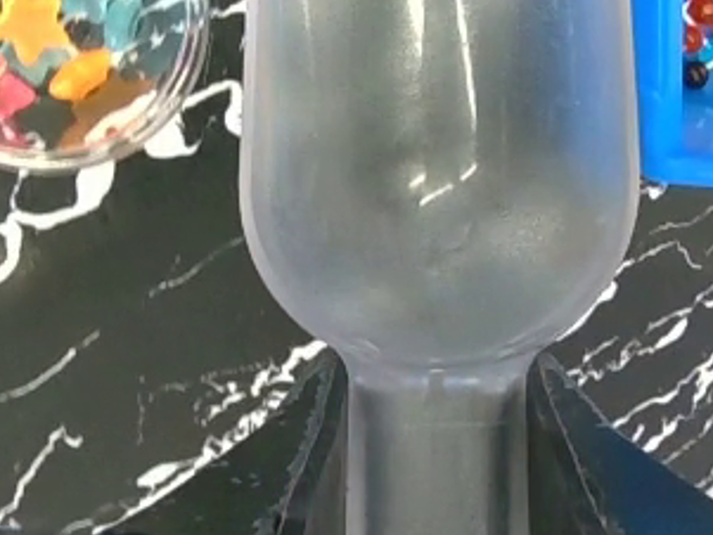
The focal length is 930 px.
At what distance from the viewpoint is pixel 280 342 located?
0.390 metres

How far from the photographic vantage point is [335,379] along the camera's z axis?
0.414 feet

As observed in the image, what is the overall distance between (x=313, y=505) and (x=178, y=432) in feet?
1.000

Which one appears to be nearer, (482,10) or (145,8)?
(482,10)

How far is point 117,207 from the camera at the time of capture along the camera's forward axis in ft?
1.100

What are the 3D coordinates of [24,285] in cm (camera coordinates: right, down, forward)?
(-11.2, 0.6, 32.9)

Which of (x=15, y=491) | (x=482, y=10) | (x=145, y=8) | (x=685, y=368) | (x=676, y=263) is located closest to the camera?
(x=482, y=10)

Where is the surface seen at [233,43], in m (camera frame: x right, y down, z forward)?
(-0.043, -0.080, 0.334)

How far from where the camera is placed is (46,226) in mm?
326

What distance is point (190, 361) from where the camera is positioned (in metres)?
0.373

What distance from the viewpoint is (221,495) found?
88mm

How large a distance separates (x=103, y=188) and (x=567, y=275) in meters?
0.240

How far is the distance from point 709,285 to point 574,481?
47.8 centimetres

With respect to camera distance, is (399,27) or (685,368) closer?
(399,27)

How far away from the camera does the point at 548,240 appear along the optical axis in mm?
120

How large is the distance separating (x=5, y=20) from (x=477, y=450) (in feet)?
0.717

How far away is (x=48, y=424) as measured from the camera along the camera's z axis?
0.353m

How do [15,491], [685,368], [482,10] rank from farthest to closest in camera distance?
[685,368]
[15,491]
[482,10]

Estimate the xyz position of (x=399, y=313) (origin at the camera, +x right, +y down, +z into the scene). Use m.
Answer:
(0.006, 0.006, 0.120)

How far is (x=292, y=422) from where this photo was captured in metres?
0.109

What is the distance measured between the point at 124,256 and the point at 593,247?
249mm

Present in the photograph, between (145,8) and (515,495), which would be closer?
(515,495)

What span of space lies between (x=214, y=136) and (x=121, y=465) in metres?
0.135
